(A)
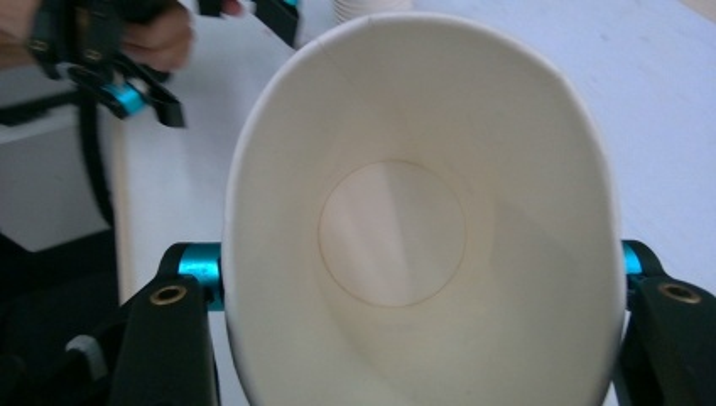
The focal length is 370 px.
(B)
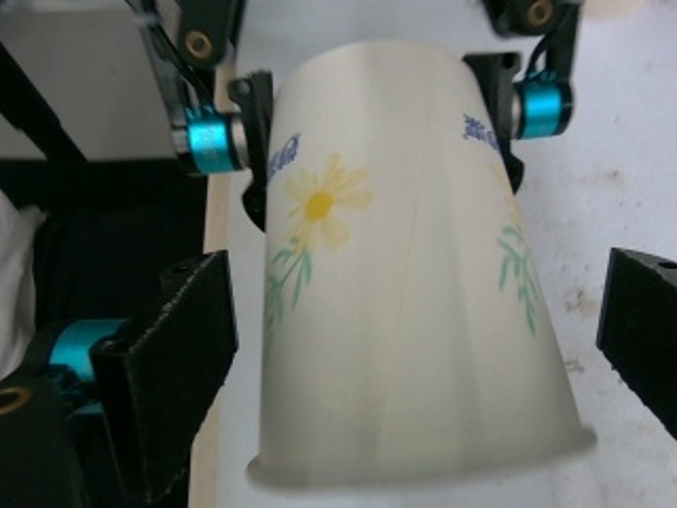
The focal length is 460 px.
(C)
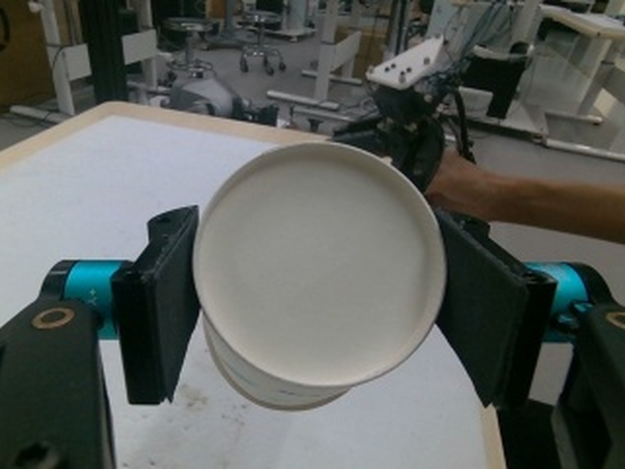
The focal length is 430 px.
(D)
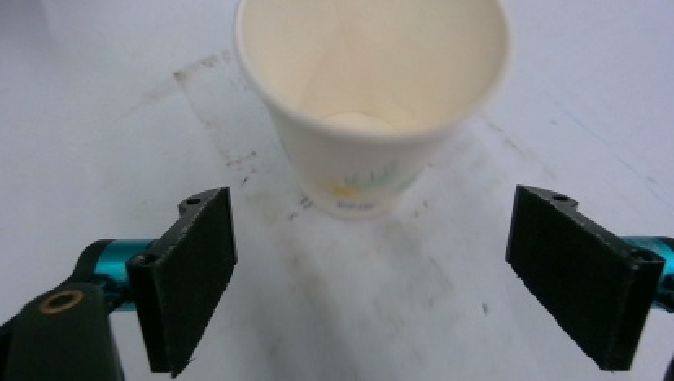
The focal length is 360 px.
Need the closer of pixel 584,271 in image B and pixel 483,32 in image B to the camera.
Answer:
pixel 584,271 in image B
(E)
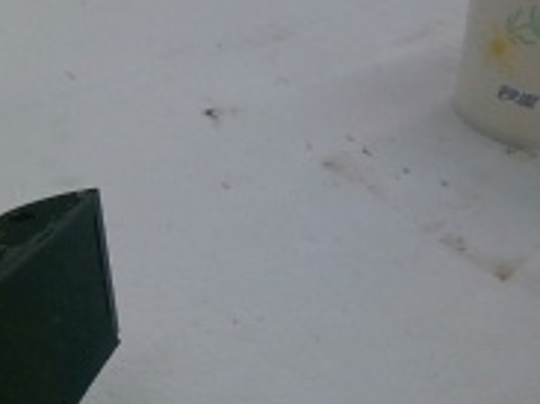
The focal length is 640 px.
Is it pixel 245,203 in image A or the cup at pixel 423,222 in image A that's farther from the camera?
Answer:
the cup at pixel 423,222 in image A
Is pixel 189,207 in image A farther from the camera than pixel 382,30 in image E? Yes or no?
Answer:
no
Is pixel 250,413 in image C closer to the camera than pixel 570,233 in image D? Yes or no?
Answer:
no
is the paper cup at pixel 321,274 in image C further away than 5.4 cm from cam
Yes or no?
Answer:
yes
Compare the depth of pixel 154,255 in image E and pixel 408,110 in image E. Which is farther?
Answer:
pixel 408,110 in image E
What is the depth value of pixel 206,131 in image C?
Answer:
around 63.4 cm
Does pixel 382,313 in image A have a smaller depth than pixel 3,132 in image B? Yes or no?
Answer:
yes
